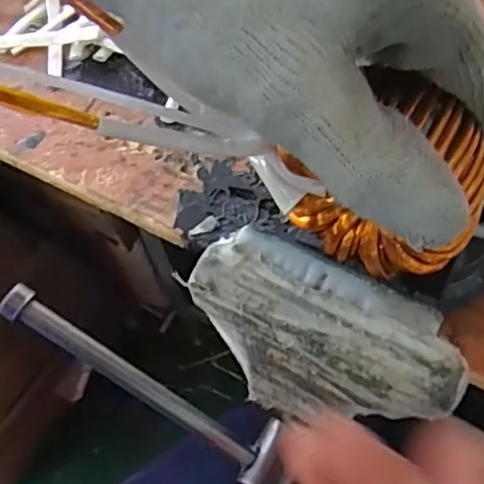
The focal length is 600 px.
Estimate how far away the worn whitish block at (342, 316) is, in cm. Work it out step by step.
Opposite edges: (187, 283), (457, 407)
Real size ≈ 11.2 cm
Apparent size = √((457 - 187)² + (407 - 283)²) = 297 px
Depth = focal length × real size / apparent size = 600 × 11.2 / 297 = 22.6 cm
